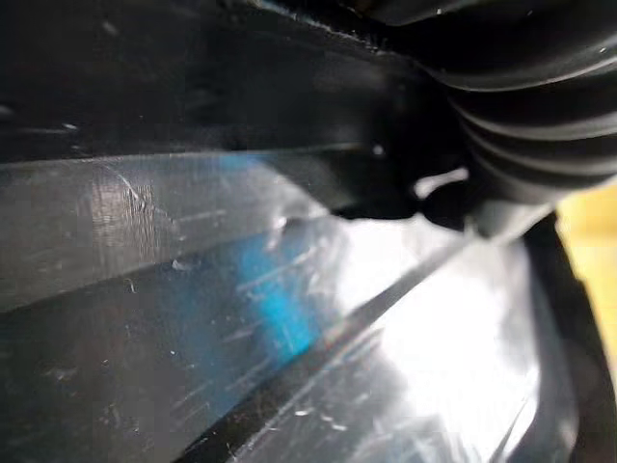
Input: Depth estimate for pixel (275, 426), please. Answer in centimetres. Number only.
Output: 6.9
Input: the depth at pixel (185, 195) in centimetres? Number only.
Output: 6.8
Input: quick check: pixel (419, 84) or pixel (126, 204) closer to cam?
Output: pixel (126, 204)
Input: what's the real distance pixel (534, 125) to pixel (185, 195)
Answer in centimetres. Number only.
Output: 7.6
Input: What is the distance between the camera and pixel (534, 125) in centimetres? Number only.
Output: 5.8
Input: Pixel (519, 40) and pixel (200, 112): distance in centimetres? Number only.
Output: 6.0
